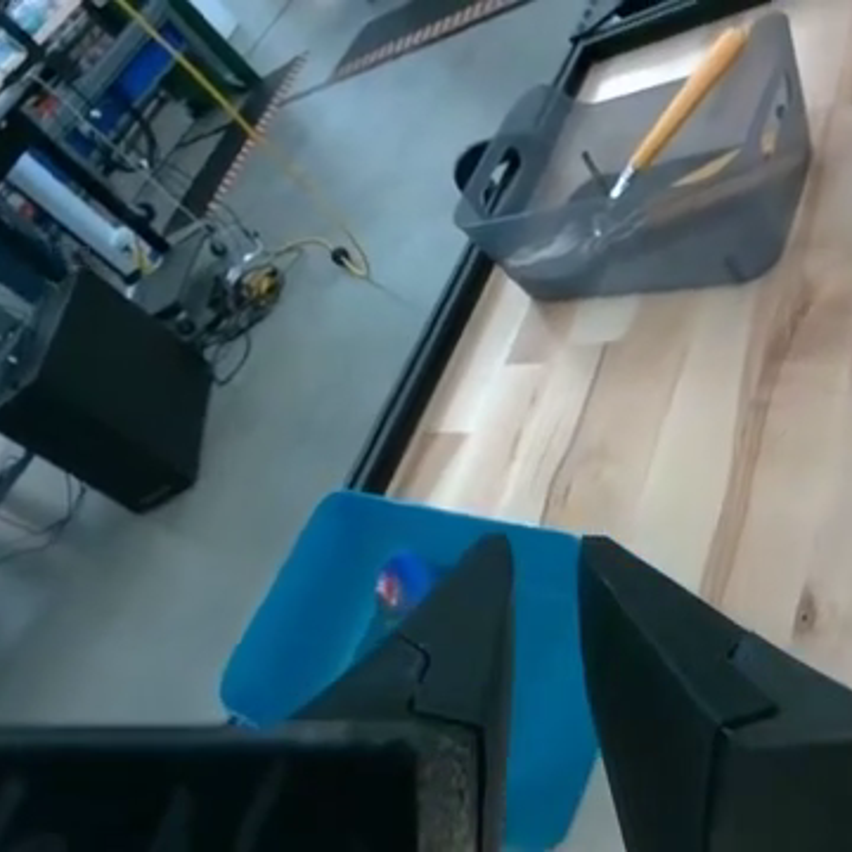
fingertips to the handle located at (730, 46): 444 millimeters
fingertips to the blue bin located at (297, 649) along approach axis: 254 millimeters
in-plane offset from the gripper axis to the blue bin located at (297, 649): 108 millimeters to the left / 198 millimeters down
